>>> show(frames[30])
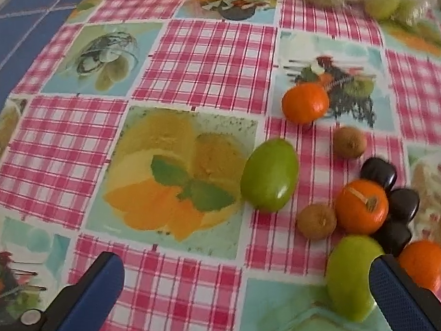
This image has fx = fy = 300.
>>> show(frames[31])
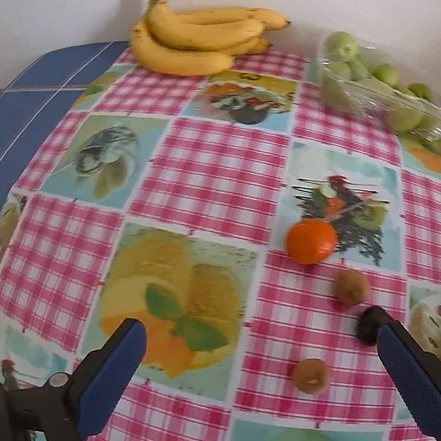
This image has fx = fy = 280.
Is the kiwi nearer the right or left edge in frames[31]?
right
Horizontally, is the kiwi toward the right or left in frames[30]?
right
